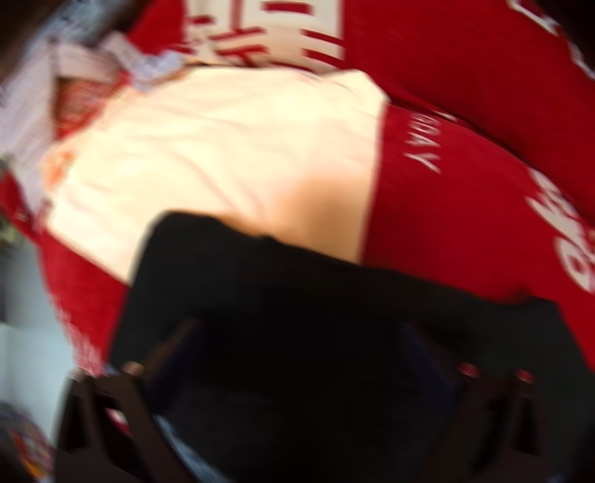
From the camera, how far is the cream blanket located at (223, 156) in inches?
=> 8.2
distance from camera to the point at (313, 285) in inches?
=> 4.7
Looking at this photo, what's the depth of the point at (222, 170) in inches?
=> 8.0
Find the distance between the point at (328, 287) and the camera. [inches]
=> 4.7
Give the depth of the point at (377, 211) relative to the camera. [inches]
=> 7.0
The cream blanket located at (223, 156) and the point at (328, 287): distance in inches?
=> 6.8
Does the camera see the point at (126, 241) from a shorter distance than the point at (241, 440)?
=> no
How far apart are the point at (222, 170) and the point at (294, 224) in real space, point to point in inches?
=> 3.7
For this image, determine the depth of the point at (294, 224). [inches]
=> 7.0
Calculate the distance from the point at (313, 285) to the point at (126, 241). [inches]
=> 7.6
